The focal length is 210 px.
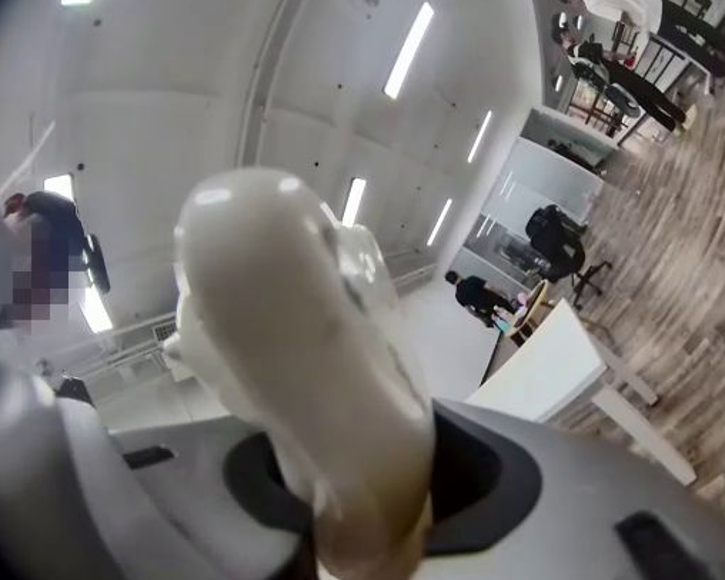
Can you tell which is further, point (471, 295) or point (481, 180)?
point (481, 180)

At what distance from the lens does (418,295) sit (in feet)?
18.52

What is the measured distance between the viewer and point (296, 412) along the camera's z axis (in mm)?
71

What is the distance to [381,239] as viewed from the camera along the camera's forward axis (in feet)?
17.28

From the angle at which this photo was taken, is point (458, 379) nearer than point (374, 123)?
No

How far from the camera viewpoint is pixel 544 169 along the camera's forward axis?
368.1 cm

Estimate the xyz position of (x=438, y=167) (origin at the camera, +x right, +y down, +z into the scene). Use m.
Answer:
(1.949, -3.222, 4.942)

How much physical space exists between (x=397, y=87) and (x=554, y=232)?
2275 millimetres

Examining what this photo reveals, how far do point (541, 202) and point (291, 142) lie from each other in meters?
5.48

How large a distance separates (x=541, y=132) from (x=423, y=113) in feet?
10.90

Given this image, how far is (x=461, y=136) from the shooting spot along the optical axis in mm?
4564

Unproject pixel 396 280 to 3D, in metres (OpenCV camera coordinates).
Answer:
(0.748, -0.209, 4.760)

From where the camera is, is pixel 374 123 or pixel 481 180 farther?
pixel 481 180

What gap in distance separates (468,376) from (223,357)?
14.794 feet

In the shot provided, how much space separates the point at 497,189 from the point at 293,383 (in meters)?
6.33

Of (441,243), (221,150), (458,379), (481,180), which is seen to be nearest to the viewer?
(221,150)

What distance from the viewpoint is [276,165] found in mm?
2334

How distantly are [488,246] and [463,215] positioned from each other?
114.6cm

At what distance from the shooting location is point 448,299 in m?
5.89

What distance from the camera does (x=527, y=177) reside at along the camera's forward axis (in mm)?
4027

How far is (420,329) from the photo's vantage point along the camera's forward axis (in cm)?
451.4

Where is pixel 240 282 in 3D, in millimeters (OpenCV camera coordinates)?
(-40, -2, 67)

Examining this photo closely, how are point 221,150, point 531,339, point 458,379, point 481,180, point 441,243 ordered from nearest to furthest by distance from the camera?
point 531,339 → point 221,150 → point 458,379 → point 481,180 → point 441,243
